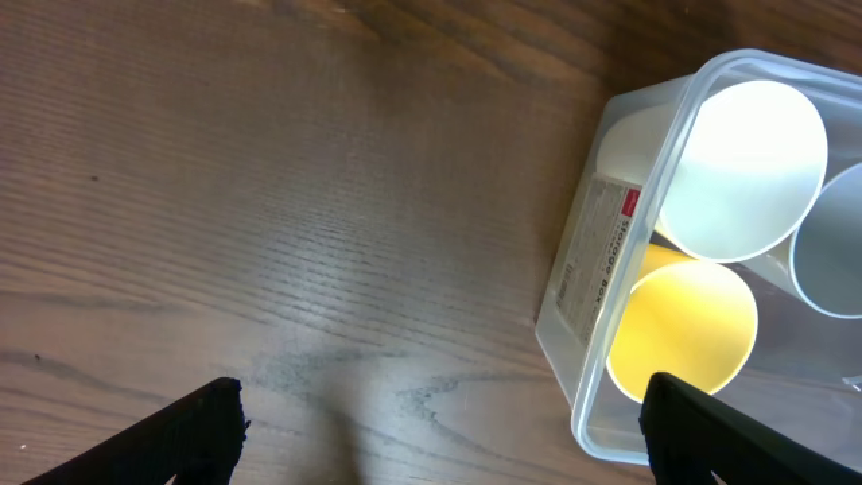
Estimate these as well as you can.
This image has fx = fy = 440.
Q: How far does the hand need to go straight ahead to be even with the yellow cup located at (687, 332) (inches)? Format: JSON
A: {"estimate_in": 4.9}
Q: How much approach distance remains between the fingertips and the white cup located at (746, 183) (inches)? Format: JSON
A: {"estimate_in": 4.6}
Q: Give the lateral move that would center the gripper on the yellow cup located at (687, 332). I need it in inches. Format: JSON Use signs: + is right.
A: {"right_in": 5.5}
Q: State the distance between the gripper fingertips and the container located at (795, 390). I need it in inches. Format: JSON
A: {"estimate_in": 14.7}
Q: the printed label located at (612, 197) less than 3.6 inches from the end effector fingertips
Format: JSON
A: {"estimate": false}
